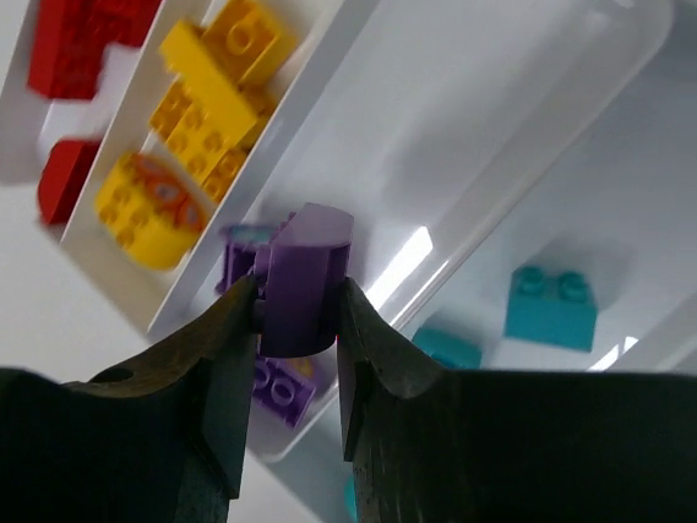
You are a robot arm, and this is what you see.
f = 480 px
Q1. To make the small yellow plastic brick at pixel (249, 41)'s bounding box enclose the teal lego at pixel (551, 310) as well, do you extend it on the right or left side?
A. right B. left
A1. A.

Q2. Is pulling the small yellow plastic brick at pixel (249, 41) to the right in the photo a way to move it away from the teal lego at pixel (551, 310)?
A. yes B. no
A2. B.

